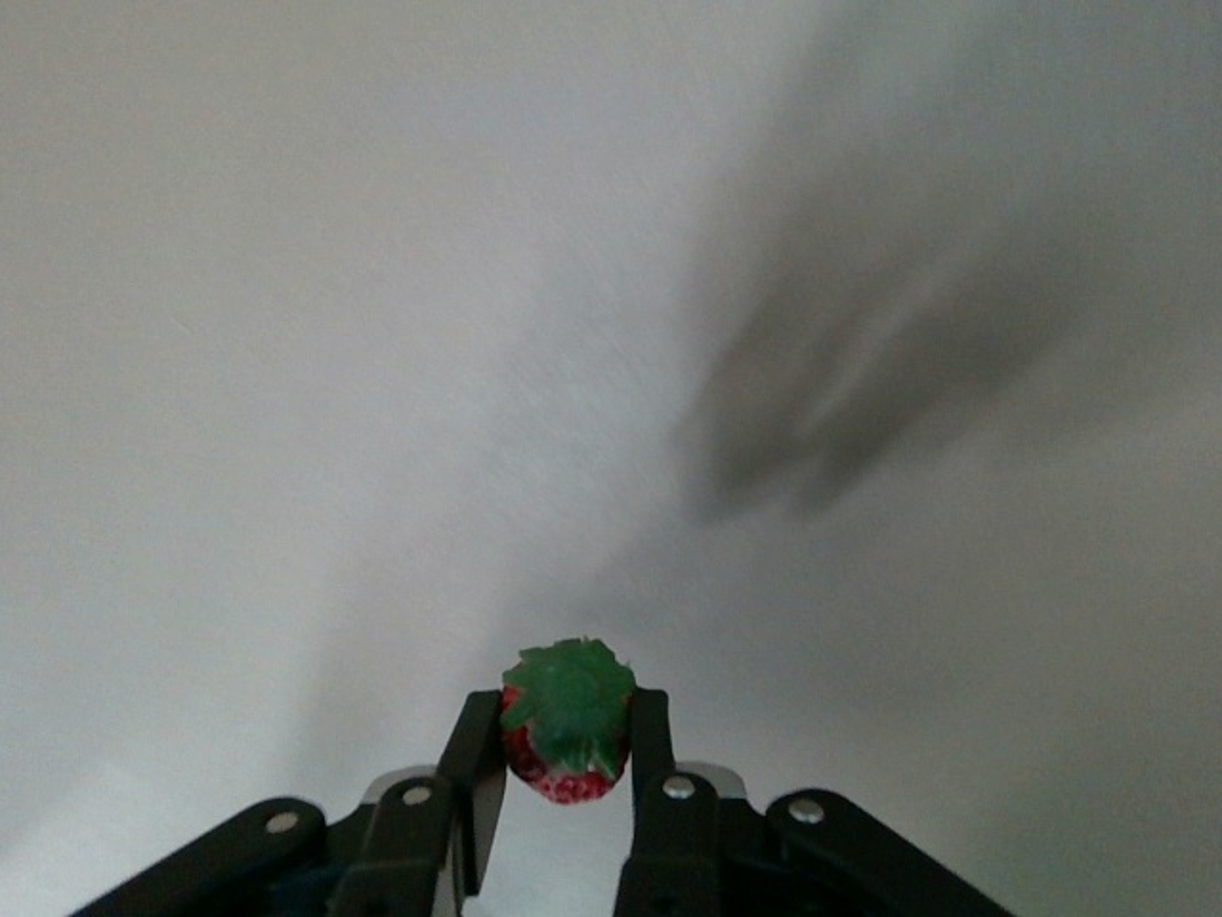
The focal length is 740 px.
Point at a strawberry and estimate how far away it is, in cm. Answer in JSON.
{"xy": [566, 746], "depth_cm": 14.8}
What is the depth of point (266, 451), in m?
0.245
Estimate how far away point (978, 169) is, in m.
0.152
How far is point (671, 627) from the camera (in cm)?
23.0
